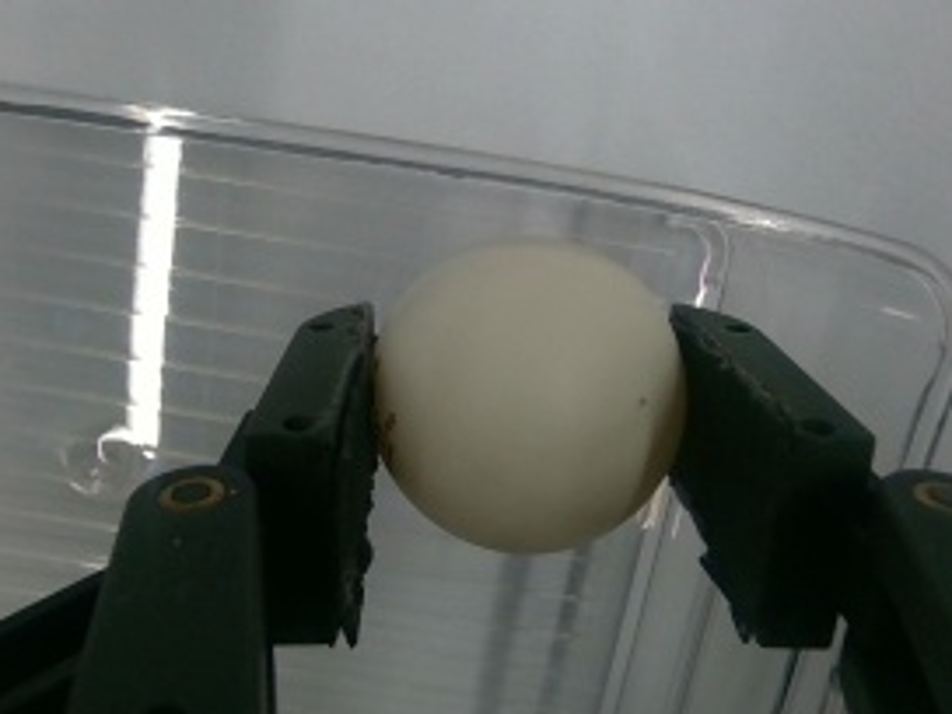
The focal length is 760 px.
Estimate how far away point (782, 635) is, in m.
0.069
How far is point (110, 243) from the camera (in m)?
0.168
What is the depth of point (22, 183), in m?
0.165
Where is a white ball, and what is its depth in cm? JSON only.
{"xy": [530, 390], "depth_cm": 7.7}
